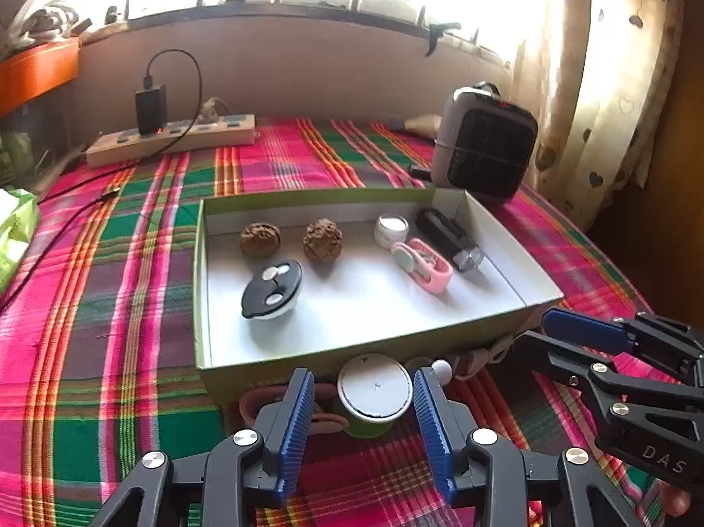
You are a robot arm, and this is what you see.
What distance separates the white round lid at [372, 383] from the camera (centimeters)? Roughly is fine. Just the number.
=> 14
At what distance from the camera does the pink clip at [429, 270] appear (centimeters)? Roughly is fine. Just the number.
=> 22
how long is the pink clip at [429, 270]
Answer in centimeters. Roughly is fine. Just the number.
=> 5
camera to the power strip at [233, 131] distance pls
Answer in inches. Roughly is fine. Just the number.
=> 14
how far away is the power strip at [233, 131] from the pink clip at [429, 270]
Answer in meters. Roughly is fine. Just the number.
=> 0.32
